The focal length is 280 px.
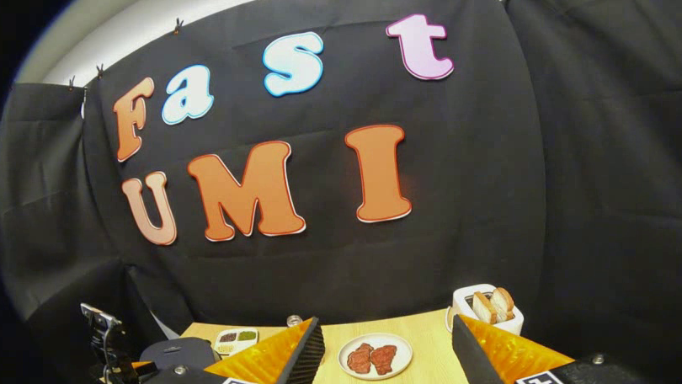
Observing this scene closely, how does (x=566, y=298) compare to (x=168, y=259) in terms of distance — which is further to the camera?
(x=168, y=259)

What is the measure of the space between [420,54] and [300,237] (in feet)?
2.343

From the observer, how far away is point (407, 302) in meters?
0.799

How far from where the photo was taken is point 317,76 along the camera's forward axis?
710 mm

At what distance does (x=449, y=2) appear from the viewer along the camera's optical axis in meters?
0.650

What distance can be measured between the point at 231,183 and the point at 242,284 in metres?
0.384

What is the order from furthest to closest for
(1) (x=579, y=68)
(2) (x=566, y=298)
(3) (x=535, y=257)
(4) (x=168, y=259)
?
1. (4) (x=168, y=259)
2. (3) (x=535, y=257)
3. (2) (x=566, y=298)
4. (1) (x=579, y=68)

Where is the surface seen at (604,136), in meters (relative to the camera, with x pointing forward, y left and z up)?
(0.449, -0.686, 0.184)

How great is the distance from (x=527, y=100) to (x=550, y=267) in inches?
25.56

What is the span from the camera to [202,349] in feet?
1.528

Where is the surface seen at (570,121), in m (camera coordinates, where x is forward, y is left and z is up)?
(0.560, -0.660, 0.249)

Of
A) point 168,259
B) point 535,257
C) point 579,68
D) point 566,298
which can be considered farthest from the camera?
point 168,259

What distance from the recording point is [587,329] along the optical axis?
0.476 metres

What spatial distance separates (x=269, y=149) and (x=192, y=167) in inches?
10.89

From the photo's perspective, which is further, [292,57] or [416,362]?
[292,57]

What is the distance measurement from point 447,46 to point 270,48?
0.541 meters

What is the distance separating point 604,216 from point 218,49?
1.311m

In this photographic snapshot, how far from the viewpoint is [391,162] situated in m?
0.731

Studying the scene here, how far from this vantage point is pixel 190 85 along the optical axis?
2.436 ft

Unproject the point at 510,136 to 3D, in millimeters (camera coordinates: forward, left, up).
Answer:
(695, -509, 199)

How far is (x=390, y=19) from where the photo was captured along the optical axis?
66.7cm

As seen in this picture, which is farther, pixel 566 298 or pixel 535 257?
pixel 535 257

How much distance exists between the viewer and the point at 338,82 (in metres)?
0.707
